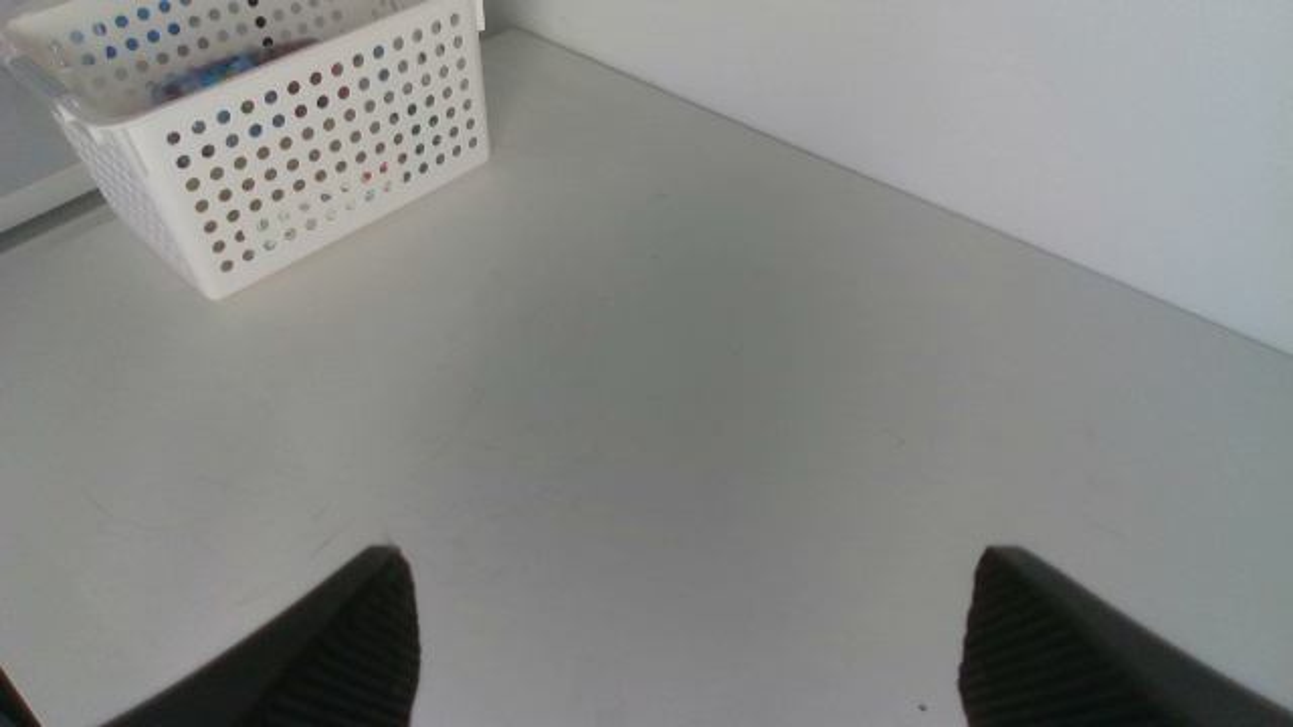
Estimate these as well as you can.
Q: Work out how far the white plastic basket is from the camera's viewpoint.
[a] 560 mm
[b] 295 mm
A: [a] 560 mm
